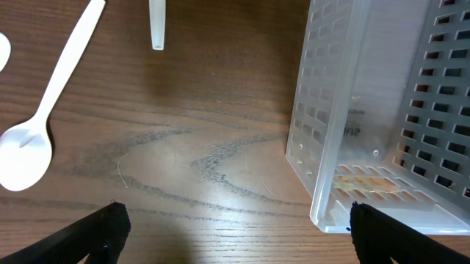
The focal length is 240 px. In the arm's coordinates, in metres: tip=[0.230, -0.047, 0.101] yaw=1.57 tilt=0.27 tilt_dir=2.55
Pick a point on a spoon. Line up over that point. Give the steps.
Spoon: at (25, 141)
Going straight down, the gripper lands at: (215, 141)
Gap right in the image ≈ -0.144 m
Gap up in the image ≈ 0.004 m
Image right, in the arm's axes = (cos(yaw), sin(yaw)) = (cos(1.57), sin(1.57)) = (0.001, 1.000)
Image up, in the arm's axes = (-sin(yaw), cos(yaw)) = (-1.000, 0.001)
Move = gap right · image right + gap up · image up = -0.144 · (0.001, 1.000) + 0.004 · (-1.000, 0.001) = (-0.004, -0.144) m
Target = tip + move = (0.230, -0.047) + (-0.004, -0.144) = (0.226, -0.191) m
Length of the move = √((-0.004)² + (-0.144)²) = 0.144 m
Lined up to begin with (within 0.02 m)? 0.144 ≥ 0.02, so no
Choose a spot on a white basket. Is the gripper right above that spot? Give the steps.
White basket: at (377, 154)
Going straight down, the gripper lands at: (215, 141)
Gap right in the image ≈ 0.156 m
Gap up in the image ≈ -0.017 m
Image right, in the arm's axes = (cos(yaw), sin(yaw)) = (cos(1.57), sin(1.57)) = (0.001, 1.000)
Image up, in the arm's axes = (-sin(yaw), cos(yaw)) = (-1.000, 0.001)
Move = gap right · image right + gap up · image up = 0.156 · (0.001, 1.000) + (-0.017) · (-1.000, 0.001) = (0.017, 0.156) m
Target = tip + move = (0.230, -0.047) + (0.017, 0.156) = (0.247, 0.109) m
Length of the move = √(0.017² + 0.156²) = 0.157 m
Lined up (within 0.02 m)? 0.157 ≥ 0.02, so no
